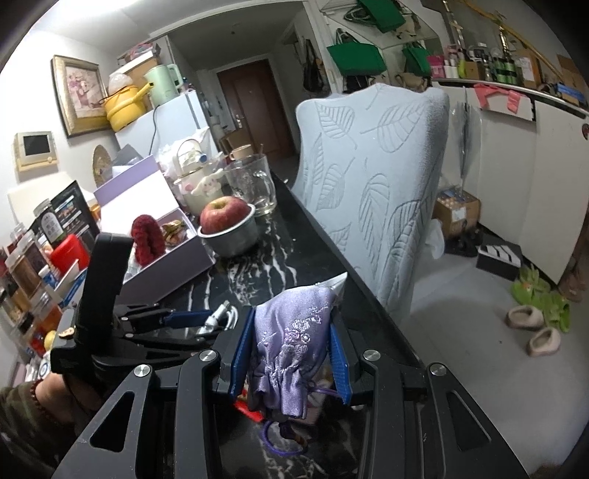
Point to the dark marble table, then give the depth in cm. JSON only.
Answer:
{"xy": [280, 258], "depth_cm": 31.6}

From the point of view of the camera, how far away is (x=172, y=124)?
926mm

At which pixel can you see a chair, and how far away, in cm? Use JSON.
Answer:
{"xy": [372, 177], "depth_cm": 35.6}

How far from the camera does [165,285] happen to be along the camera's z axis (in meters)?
0.310

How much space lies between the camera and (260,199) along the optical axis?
41.6cm

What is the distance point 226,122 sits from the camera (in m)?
3.239

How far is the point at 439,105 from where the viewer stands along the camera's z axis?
17.9 cm

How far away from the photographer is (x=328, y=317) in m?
0.106

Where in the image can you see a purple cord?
(280, 438)

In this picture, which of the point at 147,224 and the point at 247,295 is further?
the point at 147,224

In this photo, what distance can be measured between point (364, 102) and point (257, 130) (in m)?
3.667

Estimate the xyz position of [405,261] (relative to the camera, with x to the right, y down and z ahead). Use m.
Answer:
(0.175, 0.015, 0.312)

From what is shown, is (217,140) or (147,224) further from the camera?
(217,140)

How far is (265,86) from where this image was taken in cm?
308.9

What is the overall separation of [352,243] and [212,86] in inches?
152.08

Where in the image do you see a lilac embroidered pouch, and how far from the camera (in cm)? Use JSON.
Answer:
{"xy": [291, 339], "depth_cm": 9.6}

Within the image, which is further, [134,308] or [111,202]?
[111,202]

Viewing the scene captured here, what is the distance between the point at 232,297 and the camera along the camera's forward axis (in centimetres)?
27.6

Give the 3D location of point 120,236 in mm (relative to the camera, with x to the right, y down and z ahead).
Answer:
(-108, -10, 115)

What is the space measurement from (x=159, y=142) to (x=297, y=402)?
4.203 ft

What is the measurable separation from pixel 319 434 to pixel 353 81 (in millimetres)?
2129
